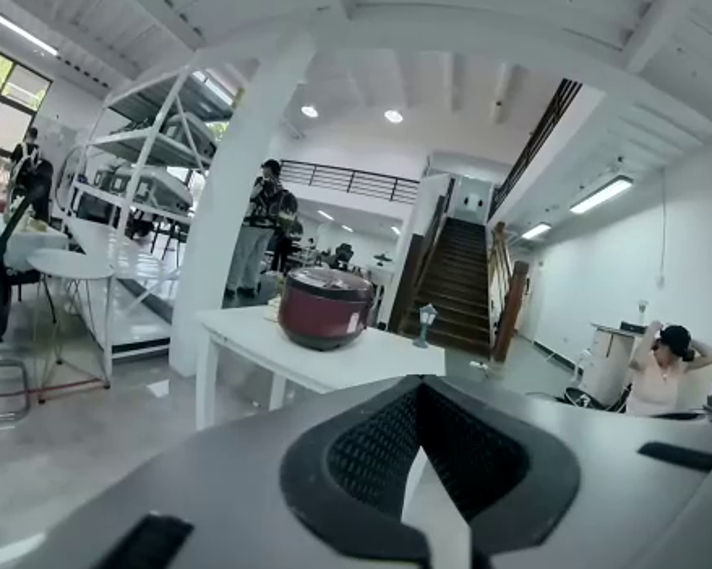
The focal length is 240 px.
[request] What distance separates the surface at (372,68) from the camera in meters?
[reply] 5.48 m
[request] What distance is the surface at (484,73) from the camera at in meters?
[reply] 4.32 m
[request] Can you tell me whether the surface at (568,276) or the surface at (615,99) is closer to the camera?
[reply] the surface at (615,99)
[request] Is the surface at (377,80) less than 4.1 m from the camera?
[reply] no
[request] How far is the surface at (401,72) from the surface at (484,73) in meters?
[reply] 2.30 m
